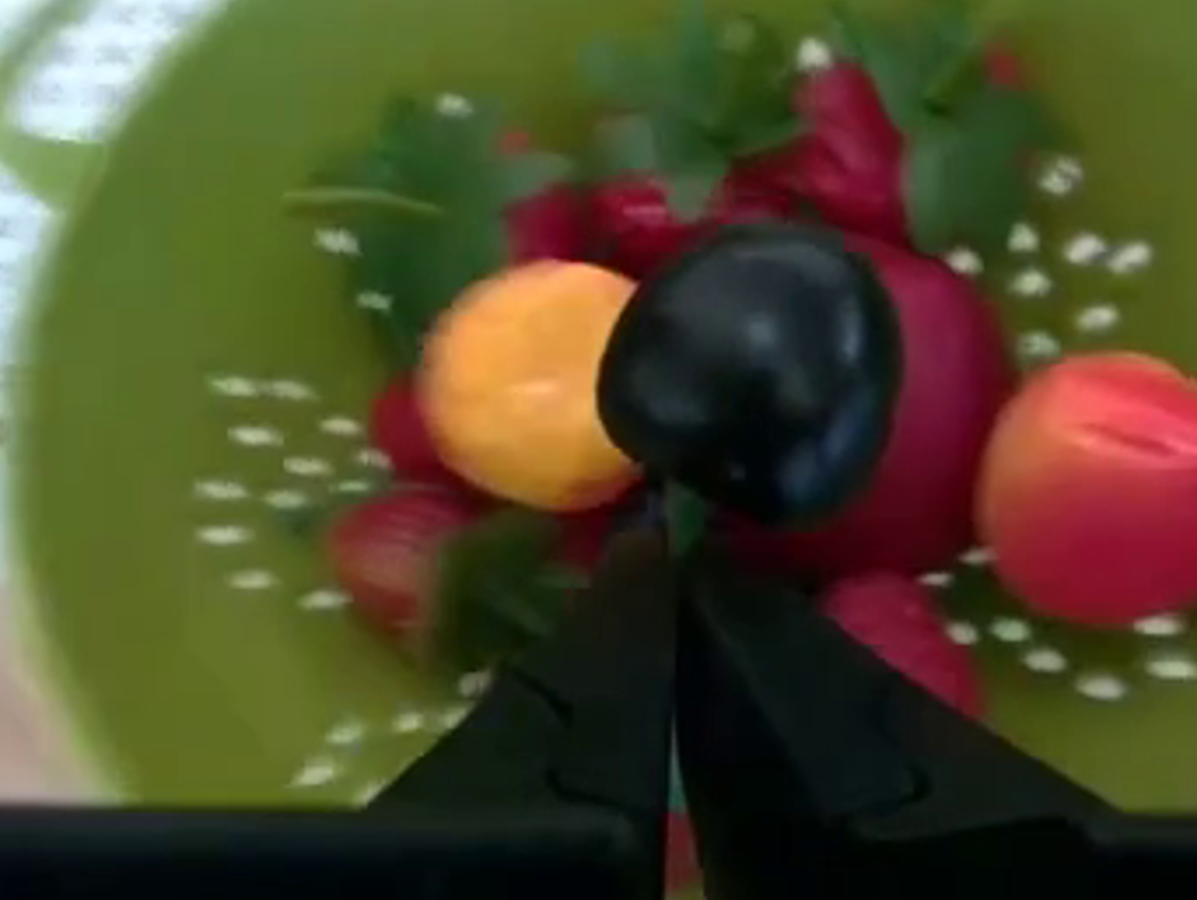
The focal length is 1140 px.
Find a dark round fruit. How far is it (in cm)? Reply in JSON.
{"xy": [747, 390], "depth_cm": 9.9}
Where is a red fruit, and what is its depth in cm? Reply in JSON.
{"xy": [880, 604], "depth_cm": 12.5}
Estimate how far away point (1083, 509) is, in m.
0.117
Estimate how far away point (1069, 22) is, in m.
0.141
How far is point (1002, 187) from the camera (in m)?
0.144
